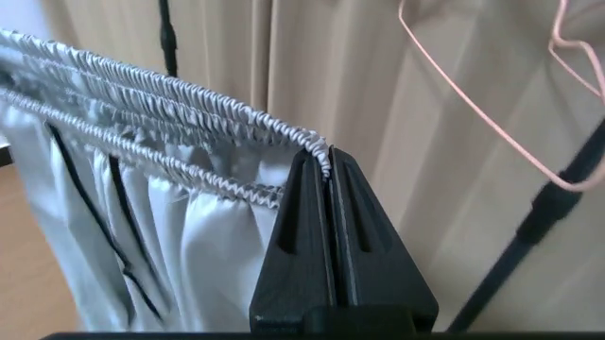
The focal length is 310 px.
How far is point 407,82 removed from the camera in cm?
56.8

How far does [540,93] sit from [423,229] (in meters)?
0.391

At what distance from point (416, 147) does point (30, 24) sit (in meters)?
1.354

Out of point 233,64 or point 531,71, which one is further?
point 233,64

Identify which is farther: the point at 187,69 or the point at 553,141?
the point at 187,69

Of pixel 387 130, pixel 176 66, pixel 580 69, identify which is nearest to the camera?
pixel 580 69

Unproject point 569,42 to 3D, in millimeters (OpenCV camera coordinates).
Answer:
(392, -187, 448)

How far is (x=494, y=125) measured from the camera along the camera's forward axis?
21.11 inches

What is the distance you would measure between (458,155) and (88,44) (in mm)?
1185

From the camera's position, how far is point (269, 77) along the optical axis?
29.37 inches

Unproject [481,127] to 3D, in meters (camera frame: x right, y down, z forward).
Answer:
(0.339, -0.081, 0.576)

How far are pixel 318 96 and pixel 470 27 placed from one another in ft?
1.028

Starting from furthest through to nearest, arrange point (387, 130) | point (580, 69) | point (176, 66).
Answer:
point (176, 66) → point (387, 130) → point (580, 69)

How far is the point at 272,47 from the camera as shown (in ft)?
2.304

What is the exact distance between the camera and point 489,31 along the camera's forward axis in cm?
50.5

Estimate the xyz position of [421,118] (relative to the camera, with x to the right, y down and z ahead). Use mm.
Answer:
(242, -106, 621)

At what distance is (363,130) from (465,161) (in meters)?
0.215

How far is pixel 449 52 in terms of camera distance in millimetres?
541

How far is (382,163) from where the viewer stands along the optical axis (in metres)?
0.678

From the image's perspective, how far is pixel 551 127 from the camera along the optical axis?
20.01 inches

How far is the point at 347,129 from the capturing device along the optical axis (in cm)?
73.1

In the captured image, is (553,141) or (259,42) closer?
(553,141)

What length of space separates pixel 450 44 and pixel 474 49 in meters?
0.041
